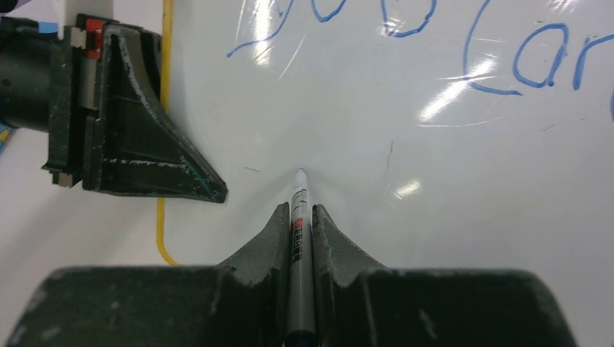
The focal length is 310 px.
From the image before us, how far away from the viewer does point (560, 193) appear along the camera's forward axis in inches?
7.73

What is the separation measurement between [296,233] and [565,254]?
7.91 inches

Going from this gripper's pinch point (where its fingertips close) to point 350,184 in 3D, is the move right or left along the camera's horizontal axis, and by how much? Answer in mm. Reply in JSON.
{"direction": "right", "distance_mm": 33}

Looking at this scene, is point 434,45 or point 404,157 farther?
point 404,157

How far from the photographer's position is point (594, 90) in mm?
174

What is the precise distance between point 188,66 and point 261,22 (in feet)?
0.192

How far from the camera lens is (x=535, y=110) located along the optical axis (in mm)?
183

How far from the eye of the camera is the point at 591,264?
8.18 inches

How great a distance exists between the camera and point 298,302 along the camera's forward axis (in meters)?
0.085

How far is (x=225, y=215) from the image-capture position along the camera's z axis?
0.248 meters

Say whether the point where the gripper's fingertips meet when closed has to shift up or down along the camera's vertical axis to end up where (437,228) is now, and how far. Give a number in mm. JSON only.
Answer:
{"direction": "down", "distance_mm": 21}

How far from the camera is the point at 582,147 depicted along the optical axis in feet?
0.608

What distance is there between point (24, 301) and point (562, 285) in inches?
16.90

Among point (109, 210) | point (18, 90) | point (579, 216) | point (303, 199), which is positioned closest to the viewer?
point (303, 199)

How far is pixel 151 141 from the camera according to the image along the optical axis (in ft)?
0.660

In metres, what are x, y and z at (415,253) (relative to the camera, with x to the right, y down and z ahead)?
(0.080, 0.058, 0.228)

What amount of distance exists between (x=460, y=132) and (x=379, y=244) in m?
0.096

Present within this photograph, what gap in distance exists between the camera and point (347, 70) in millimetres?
194

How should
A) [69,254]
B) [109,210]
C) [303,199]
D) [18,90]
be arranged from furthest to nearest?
[109,210]
[69,254]
[18,90]
[303,199]

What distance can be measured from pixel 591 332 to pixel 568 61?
0.634 feet

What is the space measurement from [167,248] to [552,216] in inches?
11.41

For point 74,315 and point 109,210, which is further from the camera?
point 109,210

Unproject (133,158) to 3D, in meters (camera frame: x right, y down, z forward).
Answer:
(-0.112, -0.010, 0.203)

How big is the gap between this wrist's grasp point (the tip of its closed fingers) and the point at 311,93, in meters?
0.088

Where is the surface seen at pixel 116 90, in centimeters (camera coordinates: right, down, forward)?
(-11.2, -5.0, 18.5)

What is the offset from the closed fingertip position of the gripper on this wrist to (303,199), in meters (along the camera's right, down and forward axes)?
(0.001, -0.005, 0.001)

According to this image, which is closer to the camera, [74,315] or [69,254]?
[74,315]
